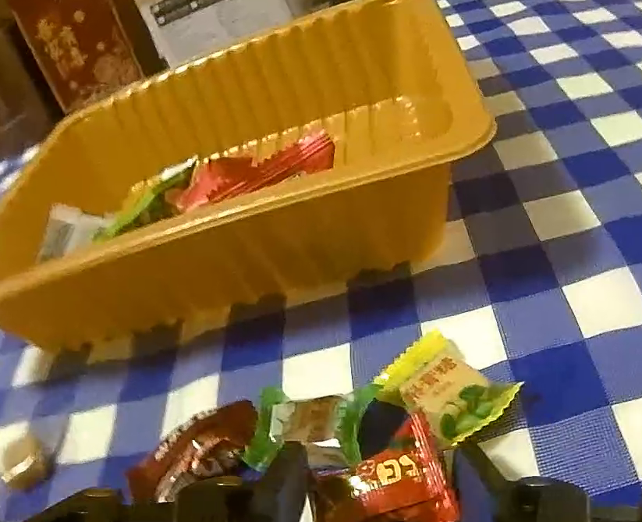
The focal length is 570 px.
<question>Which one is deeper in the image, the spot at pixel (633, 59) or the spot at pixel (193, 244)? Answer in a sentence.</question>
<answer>The spot at pixel (633, 59) is the more distant one.</answer>
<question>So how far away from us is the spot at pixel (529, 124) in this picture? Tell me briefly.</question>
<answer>295 millimeters.</answer>
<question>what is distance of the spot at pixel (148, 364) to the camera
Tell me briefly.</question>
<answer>Roughly 256 millimeters from the viewpoint.</answer>
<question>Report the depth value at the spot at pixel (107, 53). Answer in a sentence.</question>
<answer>I'd say 558 millimeters.</answer>
